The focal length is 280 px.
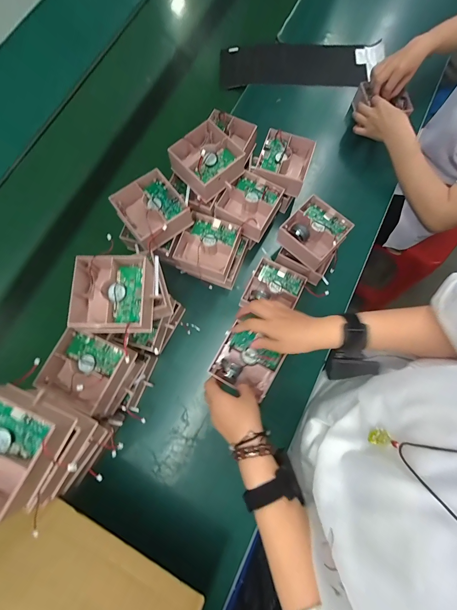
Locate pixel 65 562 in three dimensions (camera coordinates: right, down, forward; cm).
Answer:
(-20.8, 32.9, 35.4)

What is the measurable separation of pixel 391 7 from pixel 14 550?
1.658 m

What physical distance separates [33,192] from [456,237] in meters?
1.231

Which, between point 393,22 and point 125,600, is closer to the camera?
point 125,600

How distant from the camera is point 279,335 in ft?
1.346

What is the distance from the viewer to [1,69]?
0.675m

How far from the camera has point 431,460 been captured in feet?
0.709

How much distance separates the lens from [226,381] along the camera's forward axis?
45.2 cm

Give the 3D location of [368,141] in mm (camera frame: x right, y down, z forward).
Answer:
(315, -366, 621)

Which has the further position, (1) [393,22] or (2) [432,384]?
(1) [393,22]

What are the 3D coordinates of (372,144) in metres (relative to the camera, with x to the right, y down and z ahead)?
(0.324, -0.360, 0.622)

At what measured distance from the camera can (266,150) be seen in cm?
56.5

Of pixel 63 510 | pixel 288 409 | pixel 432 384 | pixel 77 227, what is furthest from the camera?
pixel 77 227

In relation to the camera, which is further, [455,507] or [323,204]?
[323,204]

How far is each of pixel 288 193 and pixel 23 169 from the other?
0.725 metres

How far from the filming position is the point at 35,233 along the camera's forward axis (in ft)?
2.765

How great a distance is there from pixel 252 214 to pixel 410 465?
1.552ft

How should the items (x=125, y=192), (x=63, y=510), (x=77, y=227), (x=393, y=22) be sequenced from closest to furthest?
1. (x=63, y=510)
2. (x=125, y=192)
3. (x=77, y=227)
4. (x=393, y=22)

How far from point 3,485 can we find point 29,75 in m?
0.915

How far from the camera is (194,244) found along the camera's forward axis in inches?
21.31

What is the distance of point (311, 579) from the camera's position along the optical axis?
0.279 metres

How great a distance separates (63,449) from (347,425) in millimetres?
326

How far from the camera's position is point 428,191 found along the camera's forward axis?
0.573 m
